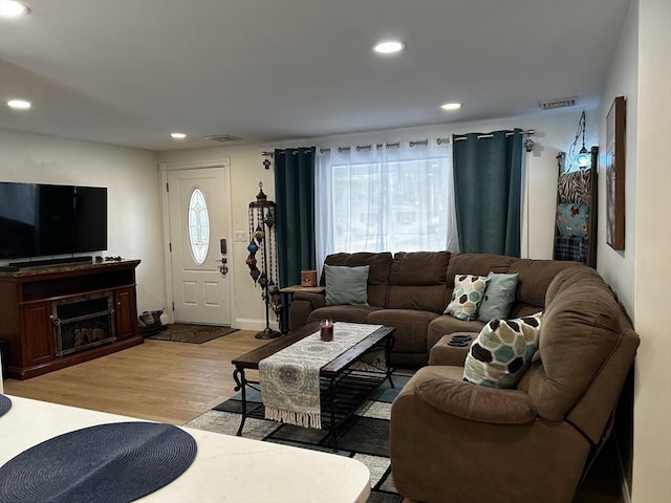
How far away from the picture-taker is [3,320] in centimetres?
442

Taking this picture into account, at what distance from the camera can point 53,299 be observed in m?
4.60

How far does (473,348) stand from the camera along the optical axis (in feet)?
7.54

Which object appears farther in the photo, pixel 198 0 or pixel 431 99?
pixel 431 99

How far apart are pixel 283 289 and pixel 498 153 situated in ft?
8.56

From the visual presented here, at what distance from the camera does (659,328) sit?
76.6 inches

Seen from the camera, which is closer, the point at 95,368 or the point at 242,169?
the point at 95,368

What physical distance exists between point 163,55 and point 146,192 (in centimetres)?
384

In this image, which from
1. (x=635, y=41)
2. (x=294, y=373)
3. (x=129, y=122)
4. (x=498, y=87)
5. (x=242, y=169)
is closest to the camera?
(x=635, y=41)

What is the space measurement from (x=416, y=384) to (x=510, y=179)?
3004 mm

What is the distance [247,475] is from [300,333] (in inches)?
110

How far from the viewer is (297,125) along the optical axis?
4.79m

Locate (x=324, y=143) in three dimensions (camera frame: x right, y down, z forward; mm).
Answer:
(-128, -1261, 5559)

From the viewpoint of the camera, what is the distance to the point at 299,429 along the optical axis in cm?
314

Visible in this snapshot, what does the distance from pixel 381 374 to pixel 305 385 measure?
1450mm

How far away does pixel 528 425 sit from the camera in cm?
199

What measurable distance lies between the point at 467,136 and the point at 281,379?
315 cm

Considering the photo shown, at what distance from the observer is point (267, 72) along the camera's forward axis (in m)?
3.08

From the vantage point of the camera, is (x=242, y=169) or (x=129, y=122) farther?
(x=242, y=169)

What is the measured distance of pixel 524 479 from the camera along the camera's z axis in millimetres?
1999

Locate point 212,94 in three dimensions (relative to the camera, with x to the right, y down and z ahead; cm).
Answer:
(-92, -117, 356)

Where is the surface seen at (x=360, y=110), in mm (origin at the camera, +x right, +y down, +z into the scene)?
(216, -1239, 4203)

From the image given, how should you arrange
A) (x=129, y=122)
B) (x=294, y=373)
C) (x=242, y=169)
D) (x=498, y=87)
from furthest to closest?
1. (x=242, y=169)
2. (x=129, y=122)
3. (x=498, y=87)
4. (x=294, y=373)
